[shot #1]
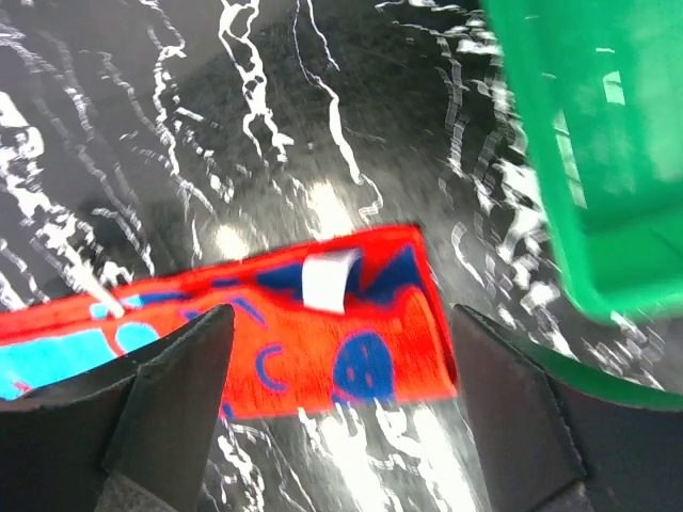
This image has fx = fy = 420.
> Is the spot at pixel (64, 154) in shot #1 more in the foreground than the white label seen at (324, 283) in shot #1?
No
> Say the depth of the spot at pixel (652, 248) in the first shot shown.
Roughly 19.7 centimeters.
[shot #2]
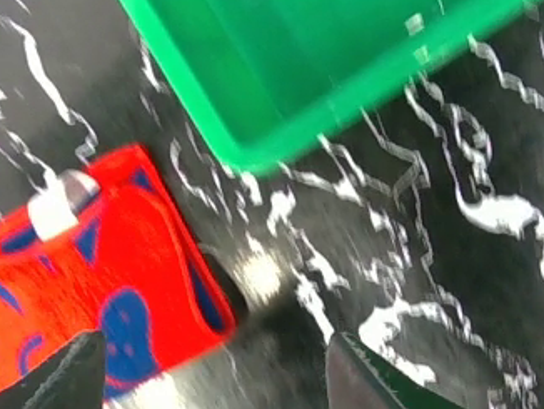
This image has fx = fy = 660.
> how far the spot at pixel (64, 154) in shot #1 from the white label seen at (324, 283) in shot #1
Roughly 22.0 centimeters in a straight line.
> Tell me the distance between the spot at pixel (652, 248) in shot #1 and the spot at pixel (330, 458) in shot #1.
Close to 29.4 centimeters.
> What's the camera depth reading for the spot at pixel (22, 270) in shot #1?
It's roughly 36.5 centimeters from the lens.
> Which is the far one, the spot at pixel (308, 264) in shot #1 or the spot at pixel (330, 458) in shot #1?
It would be the spot at pixel (330, 458) in shot #1.
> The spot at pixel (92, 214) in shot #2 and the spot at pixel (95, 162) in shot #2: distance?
They're about 2.9 centimeters apart.
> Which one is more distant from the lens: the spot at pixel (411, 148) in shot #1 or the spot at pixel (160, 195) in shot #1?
The spot at pixel (160, 195) in shot #1 is more distant.
